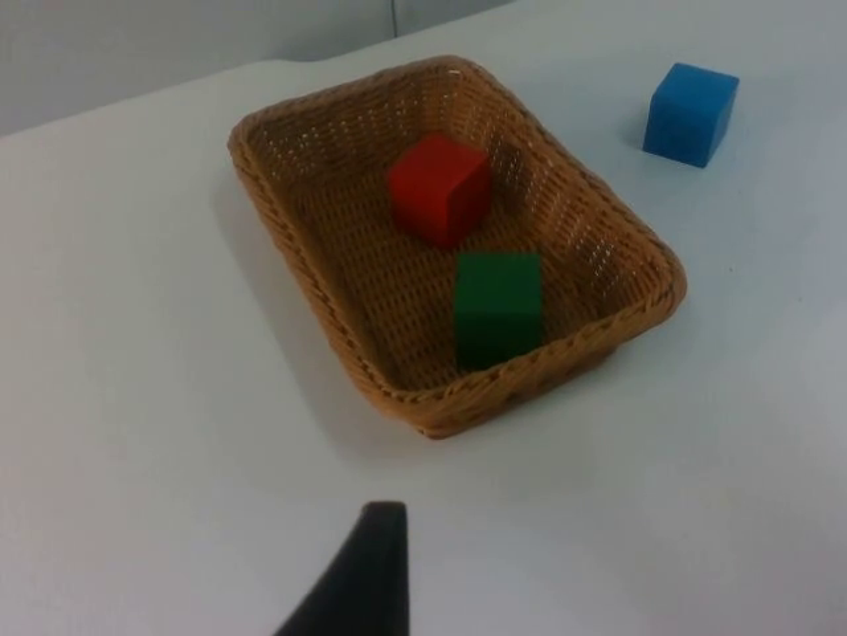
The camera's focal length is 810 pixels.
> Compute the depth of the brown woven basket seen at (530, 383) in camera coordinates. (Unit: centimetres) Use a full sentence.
In camera coordinates, the brown woven basket seen at (530, 383) has a depth of 44.2 centimetres.
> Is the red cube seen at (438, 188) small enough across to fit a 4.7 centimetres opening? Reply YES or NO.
NO
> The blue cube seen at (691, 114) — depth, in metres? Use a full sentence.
From the viewpoint of this photo, the blue cube seen at (691, 114) is 0.581 metres away.
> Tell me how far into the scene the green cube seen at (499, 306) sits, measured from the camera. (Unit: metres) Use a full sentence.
The distance from the camera to the green cube seen at (499, 306) is 0.444 metres.
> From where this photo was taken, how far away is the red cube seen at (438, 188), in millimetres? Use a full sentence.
The red cube seen at (438, 188) has a depth from the camera of 516 millimetres.
